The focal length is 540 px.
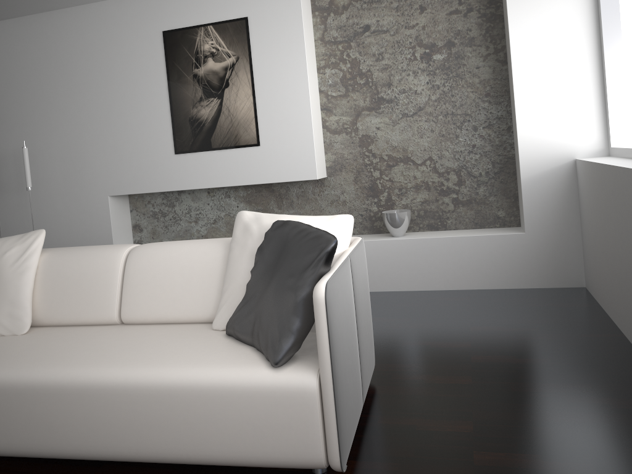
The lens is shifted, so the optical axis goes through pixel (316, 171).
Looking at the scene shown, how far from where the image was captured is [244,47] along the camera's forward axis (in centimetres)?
422

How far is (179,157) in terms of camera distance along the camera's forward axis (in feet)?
14.5

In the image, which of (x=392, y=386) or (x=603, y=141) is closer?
(x=392, y=386)

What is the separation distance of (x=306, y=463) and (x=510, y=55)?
2968 mm

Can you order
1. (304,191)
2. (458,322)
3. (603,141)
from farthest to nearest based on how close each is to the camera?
(304,191)
(603,141)
(458,322)

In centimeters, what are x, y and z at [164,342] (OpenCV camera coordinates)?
(-60, 67, 214)

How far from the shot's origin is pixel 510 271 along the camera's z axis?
3.80 metres

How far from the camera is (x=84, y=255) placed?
2628mm

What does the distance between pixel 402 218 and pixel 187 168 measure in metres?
1.77

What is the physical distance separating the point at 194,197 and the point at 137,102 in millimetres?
924

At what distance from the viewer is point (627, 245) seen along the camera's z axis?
2.59 metres

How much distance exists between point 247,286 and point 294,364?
1.55 ft

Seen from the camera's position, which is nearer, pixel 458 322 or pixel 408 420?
pixel 408 420

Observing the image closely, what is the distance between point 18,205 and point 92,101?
3.99 feet

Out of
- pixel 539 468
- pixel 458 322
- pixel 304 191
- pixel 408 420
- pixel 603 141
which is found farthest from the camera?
pixel 304 191

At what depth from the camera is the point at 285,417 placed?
1723 millimetres

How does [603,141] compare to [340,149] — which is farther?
[340,149]

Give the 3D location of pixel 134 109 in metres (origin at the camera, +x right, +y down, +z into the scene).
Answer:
(-1.51, -0.52, 4.52)

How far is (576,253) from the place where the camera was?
367 cm

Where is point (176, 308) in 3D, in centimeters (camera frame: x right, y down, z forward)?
(-62, 61, 241)

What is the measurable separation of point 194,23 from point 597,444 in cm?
379

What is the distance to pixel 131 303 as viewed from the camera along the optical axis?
8.12 ft

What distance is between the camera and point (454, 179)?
4133mm
